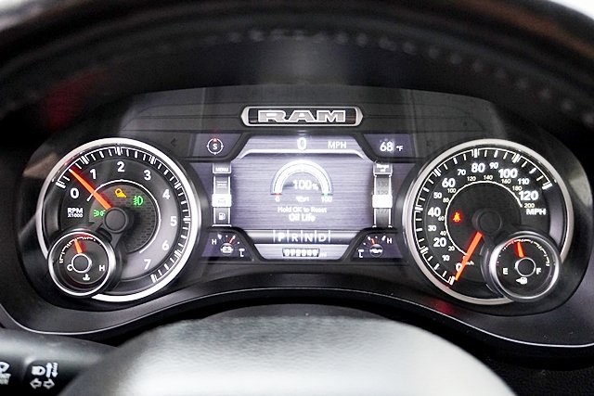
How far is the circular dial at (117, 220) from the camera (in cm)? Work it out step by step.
Opposite edges: (34, 217), (201, 217)
Actual size ≈ 11.8 cm
Size in pixels = 201 − 34 = 167 px
Focal length ≈ 660 px
Depth = focal length × actual size / size in pixels = 660 × 11.8 / 167 = 46.6 cm
